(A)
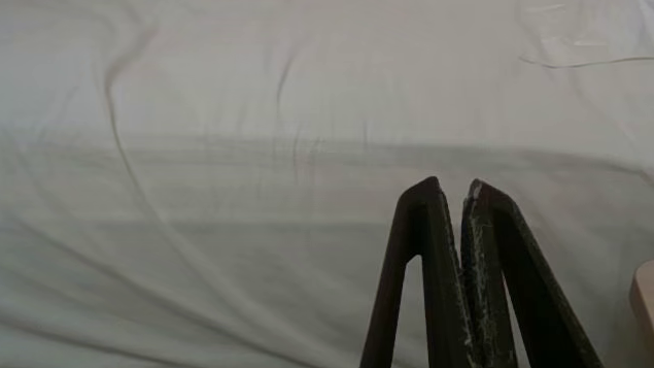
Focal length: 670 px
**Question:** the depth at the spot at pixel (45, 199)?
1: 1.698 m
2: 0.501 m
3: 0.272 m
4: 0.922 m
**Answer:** 2

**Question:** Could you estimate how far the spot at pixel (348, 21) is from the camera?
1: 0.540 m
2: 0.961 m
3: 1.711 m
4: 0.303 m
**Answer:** 1

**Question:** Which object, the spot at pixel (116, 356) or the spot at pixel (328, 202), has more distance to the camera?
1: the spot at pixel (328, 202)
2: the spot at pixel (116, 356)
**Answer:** 2

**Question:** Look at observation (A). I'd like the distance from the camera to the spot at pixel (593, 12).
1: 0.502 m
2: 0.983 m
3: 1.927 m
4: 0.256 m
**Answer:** 1

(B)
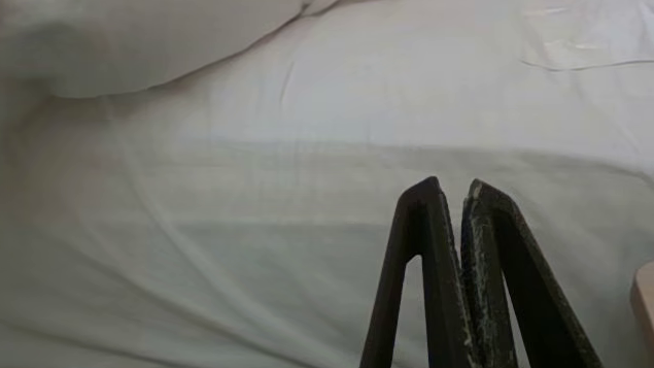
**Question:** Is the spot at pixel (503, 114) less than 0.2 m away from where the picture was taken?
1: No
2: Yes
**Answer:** 1

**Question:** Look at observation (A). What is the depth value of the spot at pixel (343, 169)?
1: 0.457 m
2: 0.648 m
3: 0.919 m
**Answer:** 1

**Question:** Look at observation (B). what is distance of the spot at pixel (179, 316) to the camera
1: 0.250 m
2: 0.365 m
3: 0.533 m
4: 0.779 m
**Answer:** 3

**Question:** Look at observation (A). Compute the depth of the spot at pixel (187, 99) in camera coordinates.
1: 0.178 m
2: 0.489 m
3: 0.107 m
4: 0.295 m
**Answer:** 2

